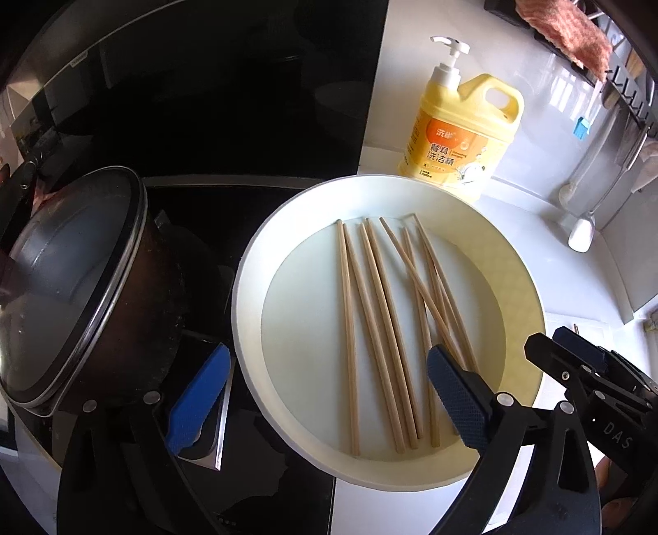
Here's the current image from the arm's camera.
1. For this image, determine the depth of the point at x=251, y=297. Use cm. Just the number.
19.6
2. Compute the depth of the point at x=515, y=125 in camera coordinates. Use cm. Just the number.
22.0
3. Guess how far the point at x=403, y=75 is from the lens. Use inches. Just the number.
10.3
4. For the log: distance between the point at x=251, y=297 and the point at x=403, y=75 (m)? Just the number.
0.351
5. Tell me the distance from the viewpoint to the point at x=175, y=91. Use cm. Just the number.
22.1
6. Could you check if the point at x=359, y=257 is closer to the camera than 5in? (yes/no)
No
